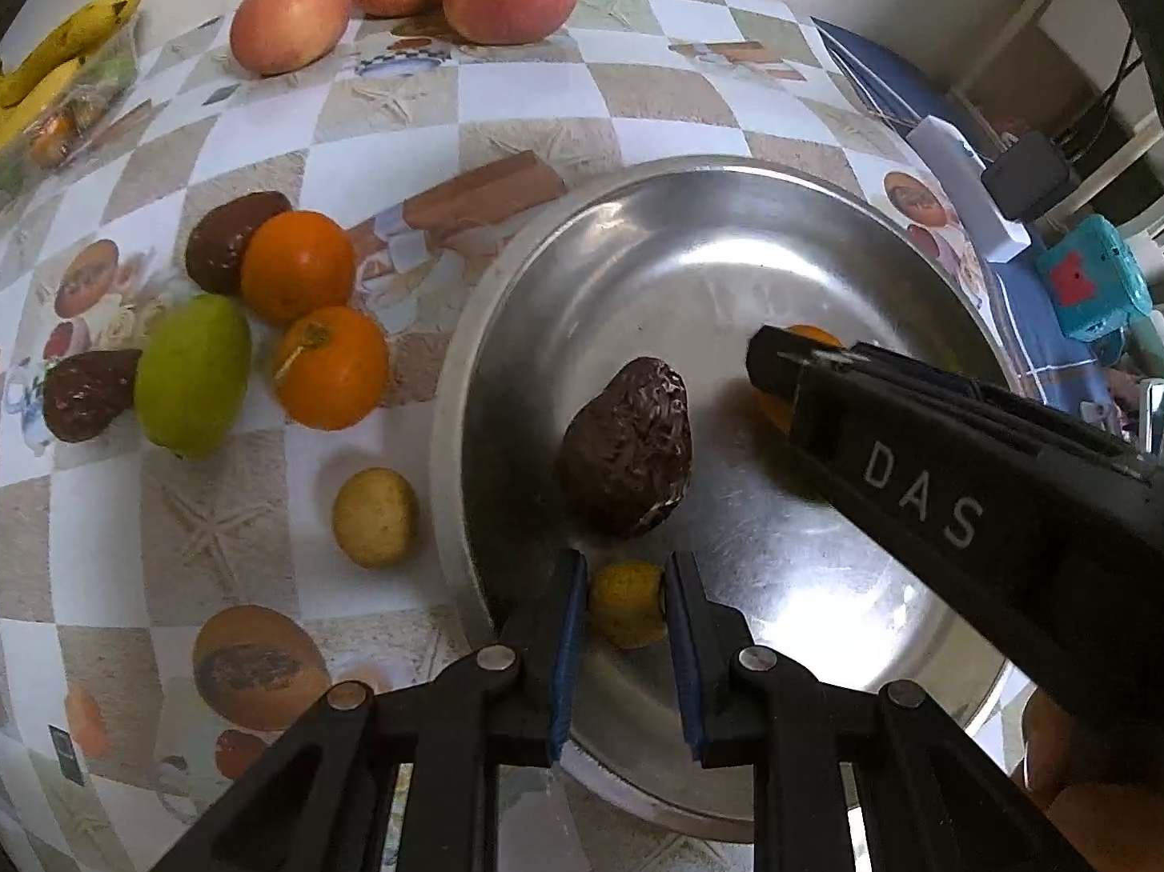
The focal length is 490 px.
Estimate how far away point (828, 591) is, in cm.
15.9
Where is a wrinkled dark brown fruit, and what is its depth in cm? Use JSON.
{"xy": [626, 447], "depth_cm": 12.4}
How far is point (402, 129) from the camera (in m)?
0.17
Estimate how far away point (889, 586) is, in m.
0.17
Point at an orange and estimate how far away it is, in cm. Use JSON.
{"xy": [297, 263], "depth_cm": 11.6}
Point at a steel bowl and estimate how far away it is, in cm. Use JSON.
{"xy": [671, 260], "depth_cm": 17.5}
